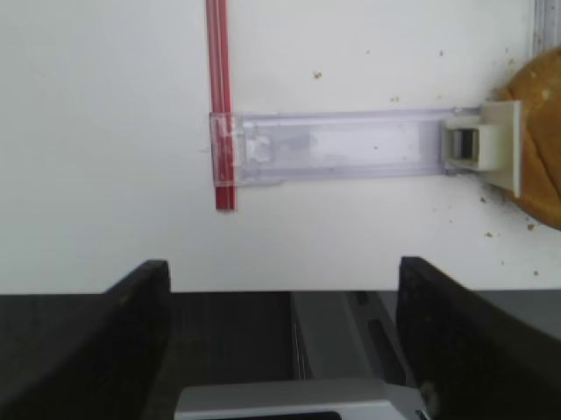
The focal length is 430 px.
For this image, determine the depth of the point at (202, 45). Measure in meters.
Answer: about 0.224 meters
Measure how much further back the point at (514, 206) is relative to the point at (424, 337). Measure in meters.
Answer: about 0.135 meters
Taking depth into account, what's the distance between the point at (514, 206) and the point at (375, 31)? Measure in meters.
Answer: about 0.121 meters
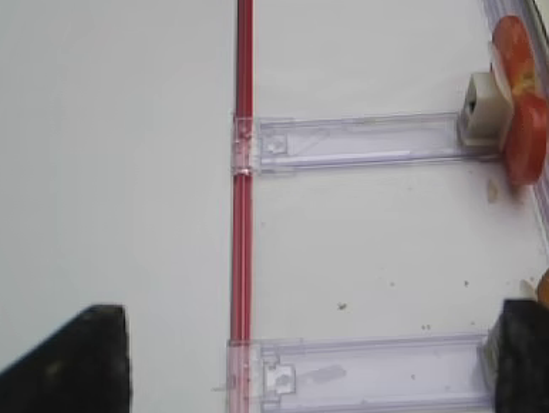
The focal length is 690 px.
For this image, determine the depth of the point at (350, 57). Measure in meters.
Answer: about 0.440 meters
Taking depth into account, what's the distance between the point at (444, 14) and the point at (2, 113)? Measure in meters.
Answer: about 0.288 meters
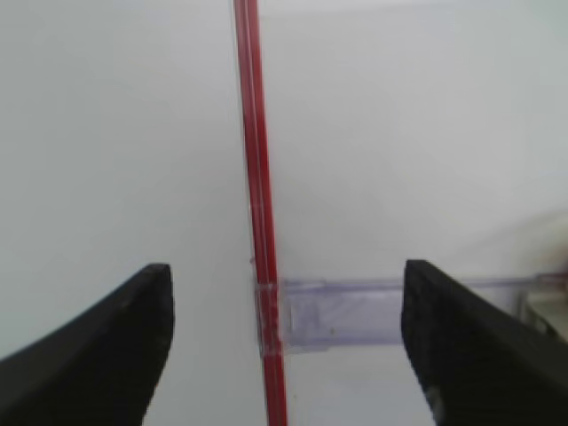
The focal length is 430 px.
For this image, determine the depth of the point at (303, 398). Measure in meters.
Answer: about 0.247 meters
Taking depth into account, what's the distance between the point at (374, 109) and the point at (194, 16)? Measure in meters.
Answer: about 0.091 meters
